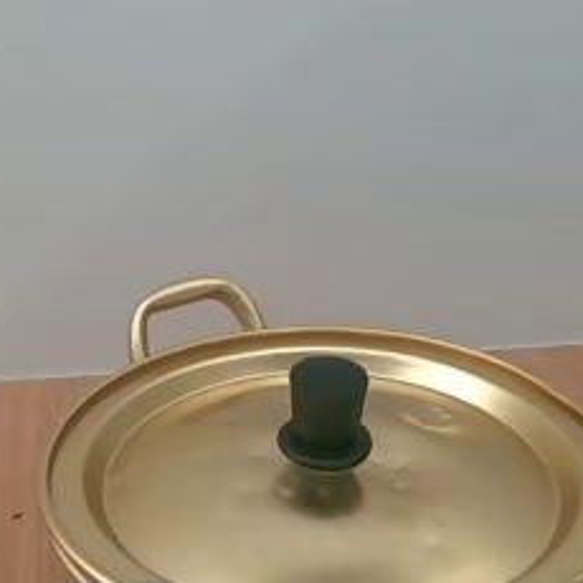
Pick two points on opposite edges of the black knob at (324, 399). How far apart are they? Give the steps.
Physical size: about 3.3 cm
Opposite edges: (324, 356), (324, 470)
Apparent size = 470 - 356 = 114 px
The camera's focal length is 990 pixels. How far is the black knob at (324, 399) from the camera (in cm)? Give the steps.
Depth = focal length * physical size / apparent size = 990 * 3.3 / 114 = 28.7 cm
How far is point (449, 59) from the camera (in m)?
0.443
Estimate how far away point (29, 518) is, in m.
0.400
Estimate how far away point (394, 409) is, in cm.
32.5
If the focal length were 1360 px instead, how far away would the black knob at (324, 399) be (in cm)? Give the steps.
Depth = focal length * physical size / apparent size = 1360 * 3.3 / 114 = 39.4 cm
